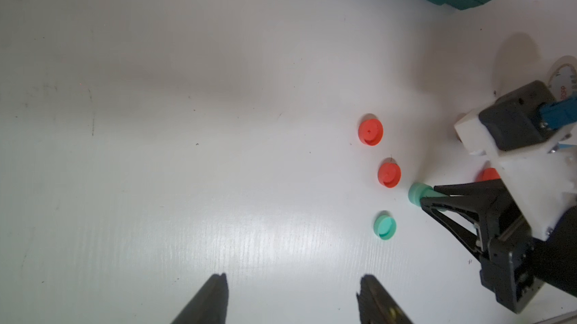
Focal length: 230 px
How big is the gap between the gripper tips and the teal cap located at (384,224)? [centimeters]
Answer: The teal cap located at (384,224) sits 20.1 cm from the gripper's fingertips.
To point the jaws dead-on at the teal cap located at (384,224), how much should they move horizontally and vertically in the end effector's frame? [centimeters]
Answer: To center the teal cap located at (384,224) on the tool axis, the gripper moves 10.5 cm right and 9.6 cm down.
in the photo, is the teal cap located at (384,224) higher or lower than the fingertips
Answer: The teal cap located at (384,224) is higher in the photo.
